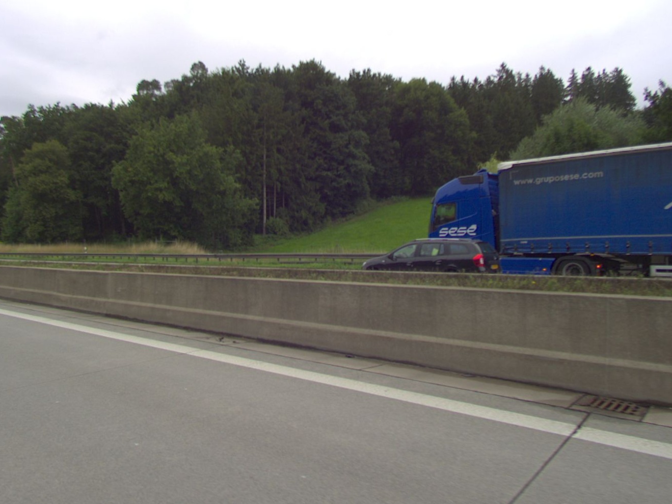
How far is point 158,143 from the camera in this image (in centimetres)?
5545

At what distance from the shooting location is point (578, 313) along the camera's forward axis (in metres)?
5.40

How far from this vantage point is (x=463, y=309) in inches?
244

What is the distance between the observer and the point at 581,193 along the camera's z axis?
1618 centimetres

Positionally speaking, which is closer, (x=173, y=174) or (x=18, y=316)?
(x=18, y=316)

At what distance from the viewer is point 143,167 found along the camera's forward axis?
172ft

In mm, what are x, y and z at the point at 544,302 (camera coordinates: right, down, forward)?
(2224, 526, 5630)

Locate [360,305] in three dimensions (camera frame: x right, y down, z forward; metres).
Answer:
(0.33, 0.71, 7.07)

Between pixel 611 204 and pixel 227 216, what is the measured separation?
181 ft

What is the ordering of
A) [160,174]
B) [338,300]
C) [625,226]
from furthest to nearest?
[160,174] > [625,226] > [338,300]

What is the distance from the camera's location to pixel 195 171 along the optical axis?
2126 inches

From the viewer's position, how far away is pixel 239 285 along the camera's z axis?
8623 mm

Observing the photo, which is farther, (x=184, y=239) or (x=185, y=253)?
(x=184, y=239)

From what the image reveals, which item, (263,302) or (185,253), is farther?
(185,253)

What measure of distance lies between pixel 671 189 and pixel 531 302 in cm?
1186

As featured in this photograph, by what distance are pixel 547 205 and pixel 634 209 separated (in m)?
2.37

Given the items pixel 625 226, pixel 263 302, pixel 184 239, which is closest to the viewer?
pixel 263 302

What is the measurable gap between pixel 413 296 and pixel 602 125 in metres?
34.1

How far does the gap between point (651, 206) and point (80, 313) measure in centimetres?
1565

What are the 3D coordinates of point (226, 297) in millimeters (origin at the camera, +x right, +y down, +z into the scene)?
(-1926, 777, 8755)

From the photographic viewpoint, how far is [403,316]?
6.62 meters

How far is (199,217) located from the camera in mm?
57856

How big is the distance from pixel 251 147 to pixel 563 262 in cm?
6648
